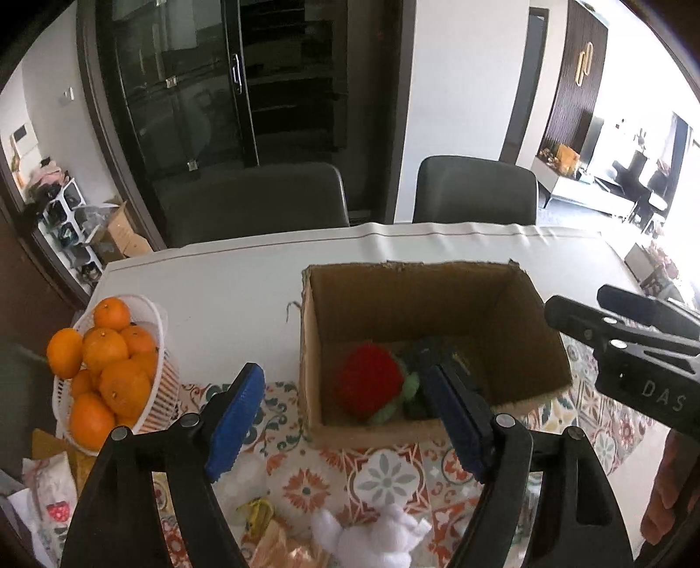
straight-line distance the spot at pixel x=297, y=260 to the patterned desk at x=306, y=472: 0.336 m.
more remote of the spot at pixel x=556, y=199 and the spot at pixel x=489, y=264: The spot at pixel x=556, y=199.
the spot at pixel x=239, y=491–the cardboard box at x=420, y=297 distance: 0.315 m.
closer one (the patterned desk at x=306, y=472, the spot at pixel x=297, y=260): The patterned desk at x=306, y=472.
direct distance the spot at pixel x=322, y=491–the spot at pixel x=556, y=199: 3.164 m.
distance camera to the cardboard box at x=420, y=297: 0.283 m.
